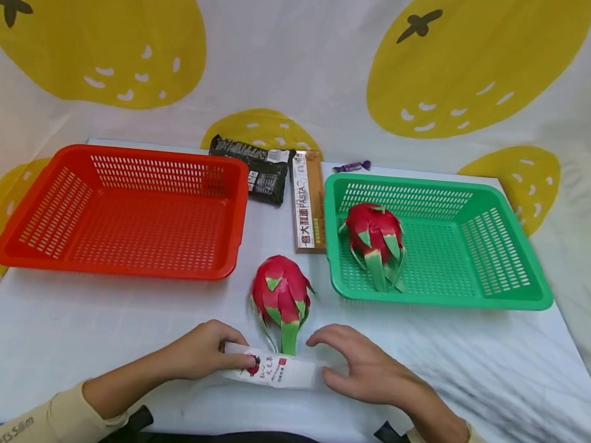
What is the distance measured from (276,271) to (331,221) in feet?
0.43

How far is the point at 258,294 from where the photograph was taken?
458mm

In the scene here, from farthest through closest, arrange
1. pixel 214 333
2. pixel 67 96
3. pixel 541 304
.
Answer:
pixel 67 96 > pixel 541 304 > pixel 214 333

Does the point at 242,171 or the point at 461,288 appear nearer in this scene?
the point at 242,171

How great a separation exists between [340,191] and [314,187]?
2.84 inches

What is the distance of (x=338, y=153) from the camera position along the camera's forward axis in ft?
2.35

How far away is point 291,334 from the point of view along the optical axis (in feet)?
1.51

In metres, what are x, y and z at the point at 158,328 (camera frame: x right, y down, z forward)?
(-0.225, 0.196, 0.479)

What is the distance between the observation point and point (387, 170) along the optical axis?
75.8 cm

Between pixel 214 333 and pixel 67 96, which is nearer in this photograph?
pixel 214 333

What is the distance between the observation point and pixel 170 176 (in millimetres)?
621

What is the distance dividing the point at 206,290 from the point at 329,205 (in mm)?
273

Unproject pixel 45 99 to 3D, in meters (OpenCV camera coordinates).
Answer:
(-0.454, -0.248, 0.512)

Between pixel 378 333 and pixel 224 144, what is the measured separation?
1.721 feet

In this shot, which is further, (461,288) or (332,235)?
(461,288)

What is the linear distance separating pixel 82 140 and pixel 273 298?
61.9 centimetres

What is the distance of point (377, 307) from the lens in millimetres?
552

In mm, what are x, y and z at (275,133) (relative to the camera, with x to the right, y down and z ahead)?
(-45, -224, 680)

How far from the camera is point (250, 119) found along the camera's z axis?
65.2cm

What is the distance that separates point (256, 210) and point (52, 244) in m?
0.37

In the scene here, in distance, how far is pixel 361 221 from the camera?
1.781 feet

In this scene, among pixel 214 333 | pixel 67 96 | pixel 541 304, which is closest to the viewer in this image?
pixel 214 333

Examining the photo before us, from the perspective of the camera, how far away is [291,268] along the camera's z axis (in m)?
0.49
